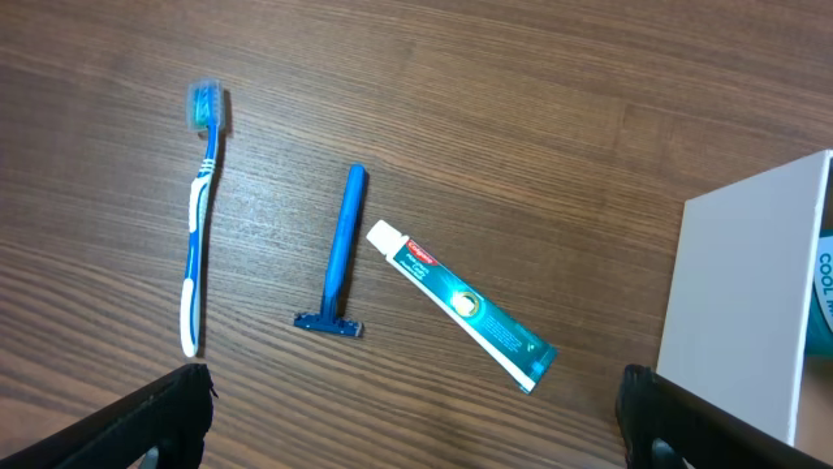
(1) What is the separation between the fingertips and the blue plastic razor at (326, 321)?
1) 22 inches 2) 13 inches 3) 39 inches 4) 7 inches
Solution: 4)
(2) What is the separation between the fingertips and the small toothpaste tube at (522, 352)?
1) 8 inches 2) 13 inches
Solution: 1)
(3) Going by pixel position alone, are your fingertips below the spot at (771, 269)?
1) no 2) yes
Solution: 2)
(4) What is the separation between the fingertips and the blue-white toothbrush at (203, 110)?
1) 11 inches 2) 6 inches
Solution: 1)
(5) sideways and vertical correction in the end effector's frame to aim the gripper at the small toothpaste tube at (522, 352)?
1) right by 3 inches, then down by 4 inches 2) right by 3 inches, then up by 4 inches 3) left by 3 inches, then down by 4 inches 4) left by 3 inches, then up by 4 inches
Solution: 1)
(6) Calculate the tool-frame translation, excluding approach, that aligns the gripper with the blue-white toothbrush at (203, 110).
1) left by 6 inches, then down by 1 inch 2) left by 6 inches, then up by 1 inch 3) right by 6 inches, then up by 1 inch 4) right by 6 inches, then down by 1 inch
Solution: 2)
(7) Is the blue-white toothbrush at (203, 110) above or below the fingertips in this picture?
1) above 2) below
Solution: 1)
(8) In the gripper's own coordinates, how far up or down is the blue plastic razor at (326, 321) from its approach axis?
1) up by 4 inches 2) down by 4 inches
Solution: 2)
